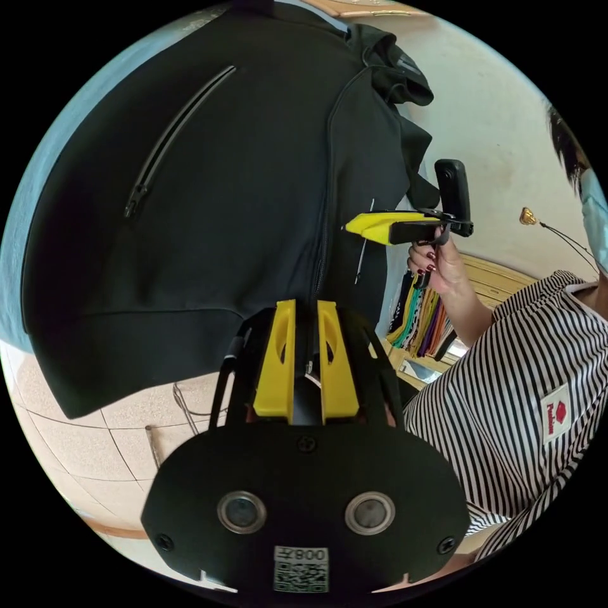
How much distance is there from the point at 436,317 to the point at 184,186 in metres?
0.777

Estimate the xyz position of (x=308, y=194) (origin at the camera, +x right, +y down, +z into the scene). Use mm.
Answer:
(3, -133, 185)

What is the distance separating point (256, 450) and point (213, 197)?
0.163m

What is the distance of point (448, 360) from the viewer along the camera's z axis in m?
1.247

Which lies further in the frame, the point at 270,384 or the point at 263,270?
the point at 263,270

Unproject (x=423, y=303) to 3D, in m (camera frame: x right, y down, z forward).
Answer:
(0.456, -0.022, 0.609)

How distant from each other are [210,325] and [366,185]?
1.024 feet

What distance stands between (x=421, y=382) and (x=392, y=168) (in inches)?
67.58

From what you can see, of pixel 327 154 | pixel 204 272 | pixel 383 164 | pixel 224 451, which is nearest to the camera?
pixel 224 451

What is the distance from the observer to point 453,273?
0.692 feet

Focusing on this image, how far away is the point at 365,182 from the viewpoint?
250mm

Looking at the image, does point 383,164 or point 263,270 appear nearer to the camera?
point 263,270

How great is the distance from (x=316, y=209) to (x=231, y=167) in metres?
0.113

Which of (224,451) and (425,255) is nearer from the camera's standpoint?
(224,451)

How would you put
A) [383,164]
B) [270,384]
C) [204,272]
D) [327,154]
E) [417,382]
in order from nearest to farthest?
[270,384], [204,272], [327,154], [383,164], [417,382]

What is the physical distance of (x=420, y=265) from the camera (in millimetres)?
223

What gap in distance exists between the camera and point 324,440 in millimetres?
48

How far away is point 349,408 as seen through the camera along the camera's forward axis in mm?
63

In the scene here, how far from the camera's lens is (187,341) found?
0.435 ft

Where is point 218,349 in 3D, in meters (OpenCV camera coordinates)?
(-0.083, 0.038, 0.157)

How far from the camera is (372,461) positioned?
1.61 inches

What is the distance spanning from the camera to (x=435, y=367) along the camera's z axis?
132.1cm

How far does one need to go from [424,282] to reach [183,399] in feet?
3.065
